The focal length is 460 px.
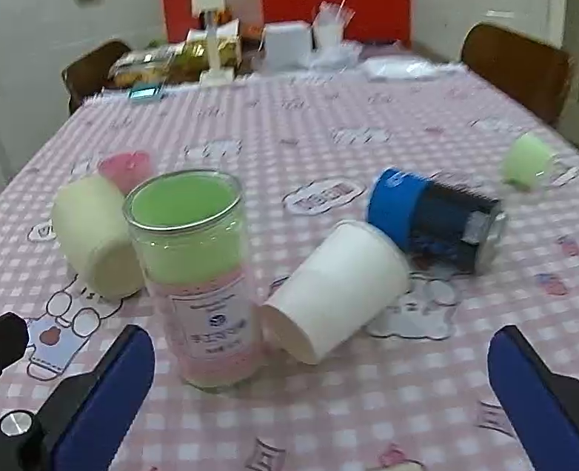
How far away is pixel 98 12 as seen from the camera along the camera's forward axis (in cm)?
123.0

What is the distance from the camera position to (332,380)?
0.295 meters

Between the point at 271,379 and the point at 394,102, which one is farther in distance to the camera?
the point at 394,102

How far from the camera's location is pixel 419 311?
34.0cm

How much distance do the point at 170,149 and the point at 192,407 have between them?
1.419 ft

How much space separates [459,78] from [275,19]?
551 mm

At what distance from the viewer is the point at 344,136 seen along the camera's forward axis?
62.5 cm

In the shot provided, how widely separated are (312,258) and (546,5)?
1.563 metres

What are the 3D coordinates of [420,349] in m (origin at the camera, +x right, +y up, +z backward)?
(0.092, -0.082, -0.310)

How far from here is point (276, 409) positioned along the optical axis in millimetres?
278

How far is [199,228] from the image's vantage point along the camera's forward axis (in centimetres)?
22.7

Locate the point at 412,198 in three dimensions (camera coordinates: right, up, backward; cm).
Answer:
(10.1, 3.0, -36.5)

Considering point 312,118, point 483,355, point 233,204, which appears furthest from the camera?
point 312,118

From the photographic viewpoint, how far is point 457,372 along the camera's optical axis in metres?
0.287

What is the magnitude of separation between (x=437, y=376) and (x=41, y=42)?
1.524 m

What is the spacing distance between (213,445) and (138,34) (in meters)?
1.345

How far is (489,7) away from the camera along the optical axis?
1.297m

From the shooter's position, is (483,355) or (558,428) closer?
(558,428)

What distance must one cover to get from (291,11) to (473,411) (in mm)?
1118

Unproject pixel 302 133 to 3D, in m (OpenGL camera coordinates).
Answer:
(0.018, 0.145, -0.640)

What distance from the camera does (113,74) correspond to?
0.936 metres

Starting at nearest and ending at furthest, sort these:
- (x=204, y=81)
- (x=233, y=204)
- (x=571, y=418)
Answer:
(x=571, y=418)
(x=233, y=204)
(x=204, y=81)

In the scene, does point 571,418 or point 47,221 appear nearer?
point 571,418
